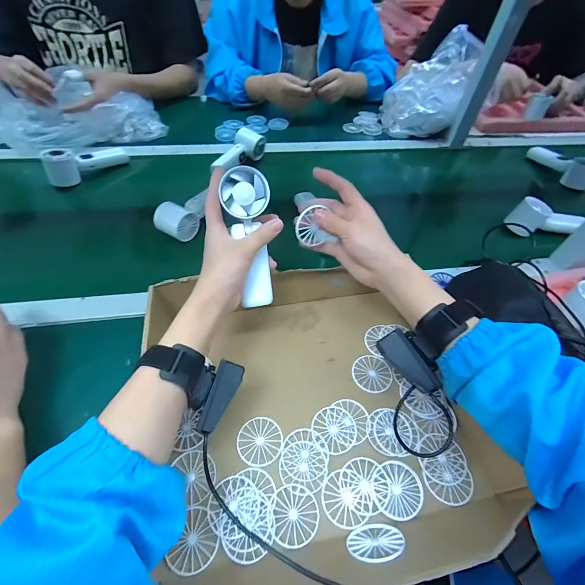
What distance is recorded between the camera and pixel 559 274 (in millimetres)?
525

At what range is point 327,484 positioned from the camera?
32.6cm

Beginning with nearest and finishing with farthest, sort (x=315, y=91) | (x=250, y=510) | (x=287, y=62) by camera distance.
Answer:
(x=250, y=510) → (x=315, y=91) → (x=287, y=62)

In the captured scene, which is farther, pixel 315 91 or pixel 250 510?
pixel 315 91

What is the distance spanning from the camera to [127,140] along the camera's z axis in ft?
2.50

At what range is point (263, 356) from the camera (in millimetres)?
418

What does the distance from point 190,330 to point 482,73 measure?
0.82 metres

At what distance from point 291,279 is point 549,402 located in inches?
11.69

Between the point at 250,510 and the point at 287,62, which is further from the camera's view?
the point at 287,62

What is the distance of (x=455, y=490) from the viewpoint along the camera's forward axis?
1.061ft

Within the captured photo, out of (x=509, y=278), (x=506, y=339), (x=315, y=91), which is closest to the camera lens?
(x=506, y=339)

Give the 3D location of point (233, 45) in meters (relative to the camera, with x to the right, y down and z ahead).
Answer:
(-0.166, -0.693, 0.880)

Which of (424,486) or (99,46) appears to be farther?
(99,46)

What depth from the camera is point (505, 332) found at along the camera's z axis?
0.28m

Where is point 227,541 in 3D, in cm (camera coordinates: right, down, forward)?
(-6.1, 23.4, 29.4)

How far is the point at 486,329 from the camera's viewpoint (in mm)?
290

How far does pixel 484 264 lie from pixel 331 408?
345 mm

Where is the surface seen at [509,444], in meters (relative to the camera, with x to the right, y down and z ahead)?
(0.182, 0.127, 0.263)

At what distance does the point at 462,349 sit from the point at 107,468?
301 mm

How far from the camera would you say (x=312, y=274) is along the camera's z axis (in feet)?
1.43

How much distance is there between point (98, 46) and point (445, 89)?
0.92 m

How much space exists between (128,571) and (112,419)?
98 millimetres

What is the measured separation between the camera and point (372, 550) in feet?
0.88
